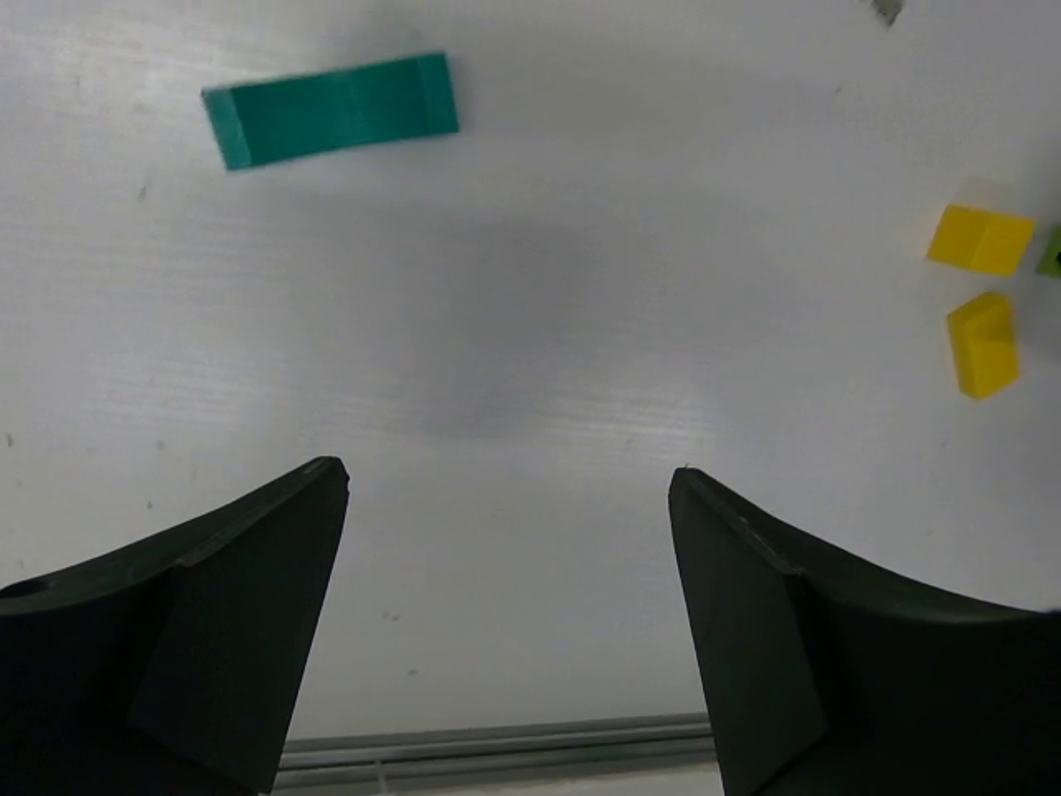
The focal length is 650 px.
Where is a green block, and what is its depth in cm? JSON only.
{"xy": [395, 100], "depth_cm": 20.8}
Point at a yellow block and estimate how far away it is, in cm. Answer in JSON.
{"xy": [982, 324], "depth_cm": 31.0}
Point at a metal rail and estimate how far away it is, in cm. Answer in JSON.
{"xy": [425, 762], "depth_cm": 36.8}
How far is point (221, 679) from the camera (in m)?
0.09
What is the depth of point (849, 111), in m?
0.26
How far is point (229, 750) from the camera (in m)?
0.10
